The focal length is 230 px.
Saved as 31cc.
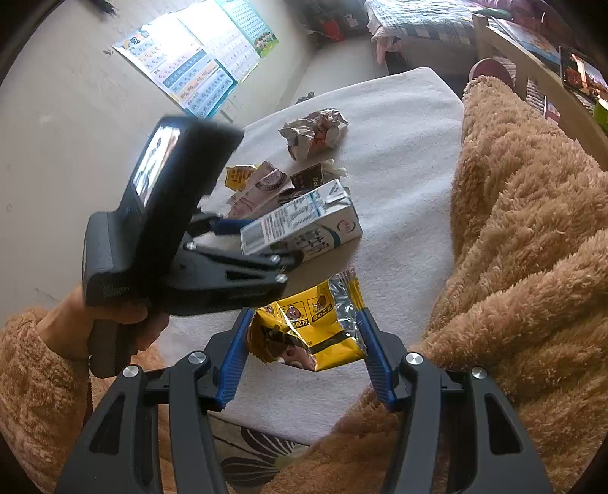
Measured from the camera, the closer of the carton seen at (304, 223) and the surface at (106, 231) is the surface at (106, 231).
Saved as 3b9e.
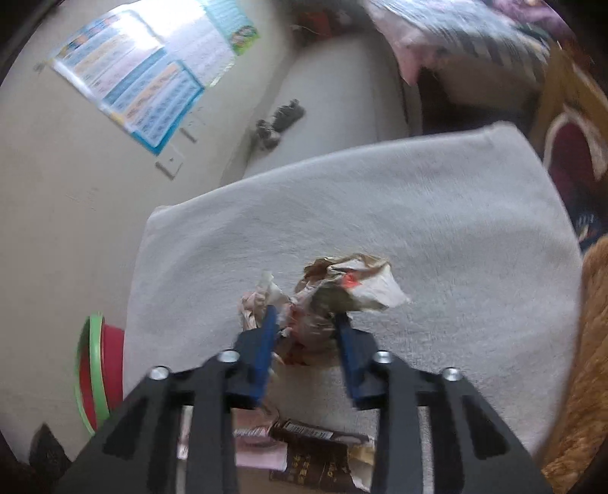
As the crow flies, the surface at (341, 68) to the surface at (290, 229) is 146.2cm.
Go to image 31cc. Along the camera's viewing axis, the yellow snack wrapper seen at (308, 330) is 10.6cm out.
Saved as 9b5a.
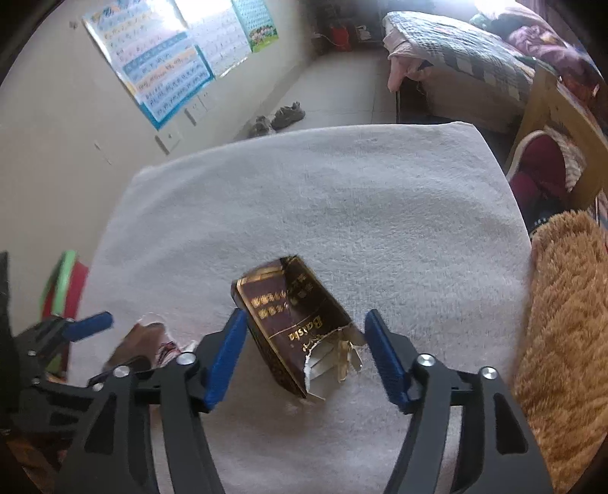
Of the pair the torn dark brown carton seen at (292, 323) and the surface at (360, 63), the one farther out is the surface at (360, 63).
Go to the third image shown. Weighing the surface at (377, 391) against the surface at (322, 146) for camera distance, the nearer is the surface at (377, 391).
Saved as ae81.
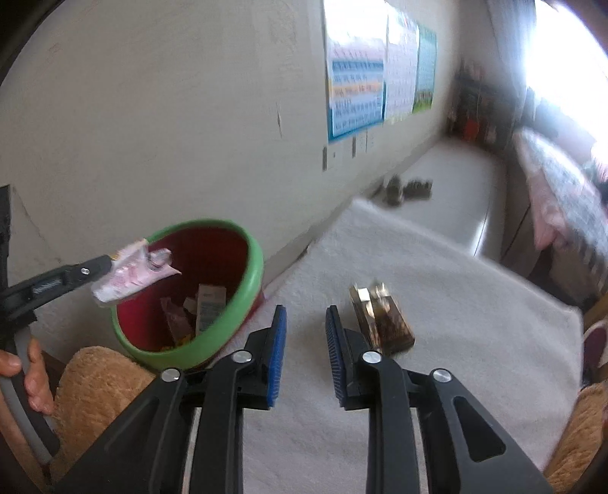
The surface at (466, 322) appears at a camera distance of 24.0cm.
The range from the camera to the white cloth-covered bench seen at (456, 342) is 22.6cm.
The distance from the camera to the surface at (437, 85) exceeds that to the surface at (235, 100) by 69.2cm.
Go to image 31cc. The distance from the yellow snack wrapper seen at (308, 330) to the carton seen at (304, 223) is 12.0cm.
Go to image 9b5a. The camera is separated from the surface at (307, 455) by 11.0cm.
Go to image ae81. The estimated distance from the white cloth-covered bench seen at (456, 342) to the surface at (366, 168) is 89.5cm.
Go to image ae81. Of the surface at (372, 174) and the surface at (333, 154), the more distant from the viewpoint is the surface at (372, 174).
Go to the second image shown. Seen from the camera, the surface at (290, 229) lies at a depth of 20.8cm.
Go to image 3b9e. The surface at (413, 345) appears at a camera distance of 13.8cm.
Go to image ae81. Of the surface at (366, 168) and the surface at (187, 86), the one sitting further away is the surface at (366, 168).
